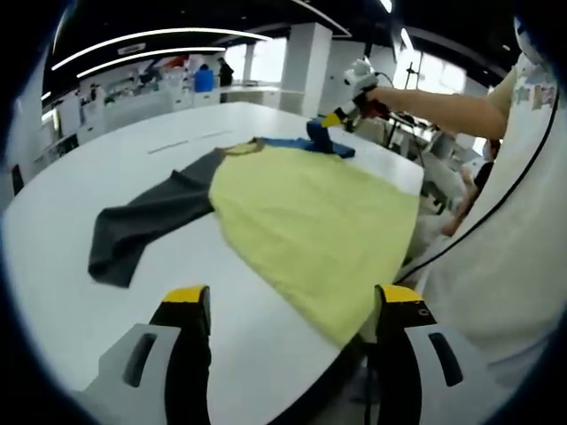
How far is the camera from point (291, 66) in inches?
137.20

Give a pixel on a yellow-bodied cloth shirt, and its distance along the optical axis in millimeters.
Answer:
[315, 225], 259 millimeters

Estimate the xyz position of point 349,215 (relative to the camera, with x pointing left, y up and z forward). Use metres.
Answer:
(-0.092, -0.011, 0.287)

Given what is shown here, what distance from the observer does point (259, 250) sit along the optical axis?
212 millimetres

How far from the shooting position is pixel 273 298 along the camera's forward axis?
170 millimetres

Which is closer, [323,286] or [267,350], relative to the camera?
[267,350]

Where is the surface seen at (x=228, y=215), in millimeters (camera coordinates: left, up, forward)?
(84, -9, 243)

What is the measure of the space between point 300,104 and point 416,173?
388.0cm

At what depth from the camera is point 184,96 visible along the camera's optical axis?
1.774 metres

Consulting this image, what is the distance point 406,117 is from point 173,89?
2.391 m

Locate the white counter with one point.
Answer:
(105,168)

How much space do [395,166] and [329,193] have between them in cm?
34.1

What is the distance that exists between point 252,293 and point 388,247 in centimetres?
19.4

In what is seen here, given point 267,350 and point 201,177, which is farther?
point 201,177

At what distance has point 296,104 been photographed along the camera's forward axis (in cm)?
374.5

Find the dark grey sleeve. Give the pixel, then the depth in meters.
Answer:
(146, 221), 0.208 meters

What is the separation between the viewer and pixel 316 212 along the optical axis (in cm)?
28.1

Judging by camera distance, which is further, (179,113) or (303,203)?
(179,113)

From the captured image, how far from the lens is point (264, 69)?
439.6 centimetres

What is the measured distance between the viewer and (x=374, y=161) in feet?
1.690
